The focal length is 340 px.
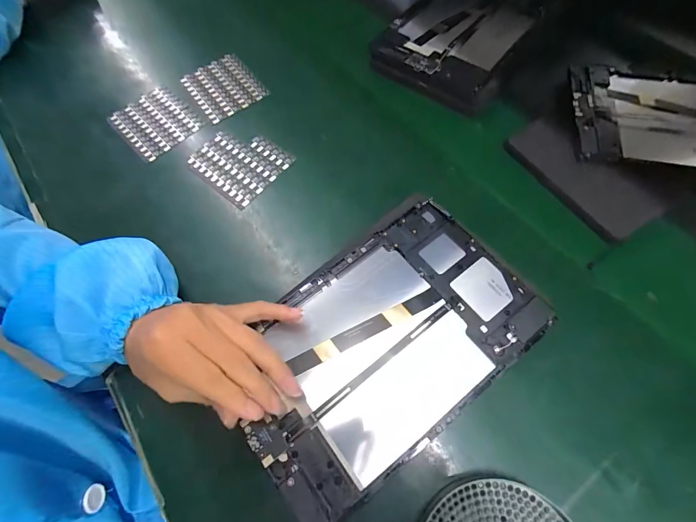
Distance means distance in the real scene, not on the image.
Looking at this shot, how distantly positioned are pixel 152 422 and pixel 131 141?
0.311m

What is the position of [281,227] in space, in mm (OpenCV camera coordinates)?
(-69, -35, 359)

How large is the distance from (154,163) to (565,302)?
44.3 cm

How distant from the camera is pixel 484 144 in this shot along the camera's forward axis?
37.9 centimetres

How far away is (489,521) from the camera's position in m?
0.235

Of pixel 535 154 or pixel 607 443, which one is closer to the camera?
pixel 607 443

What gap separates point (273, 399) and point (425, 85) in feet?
1.224

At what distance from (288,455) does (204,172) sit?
29.3cm

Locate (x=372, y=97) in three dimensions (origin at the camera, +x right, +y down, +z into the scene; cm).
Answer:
(3.0, -19.5, 41.0)

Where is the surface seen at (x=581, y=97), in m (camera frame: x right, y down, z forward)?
(0.261, -0.182, 0.384)

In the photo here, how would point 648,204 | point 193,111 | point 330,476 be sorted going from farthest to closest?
point 193,111 → point 648,204 → point 330,476

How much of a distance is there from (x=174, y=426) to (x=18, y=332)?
141mm

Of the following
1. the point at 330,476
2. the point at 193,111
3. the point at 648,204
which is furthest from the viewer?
the point at 193,111

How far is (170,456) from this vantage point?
0.269 m

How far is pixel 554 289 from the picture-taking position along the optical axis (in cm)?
30.1

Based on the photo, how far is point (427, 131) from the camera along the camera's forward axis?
383mm

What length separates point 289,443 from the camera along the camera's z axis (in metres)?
0.245

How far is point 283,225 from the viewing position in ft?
1.183

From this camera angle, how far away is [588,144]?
1.171ft

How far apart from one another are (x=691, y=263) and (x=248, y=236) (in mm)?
415

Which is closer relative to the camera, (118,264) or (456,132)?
(118,264)

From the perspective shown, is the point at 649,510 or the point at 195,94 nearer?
the point at 649,510

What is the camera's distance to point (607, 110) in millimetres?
378
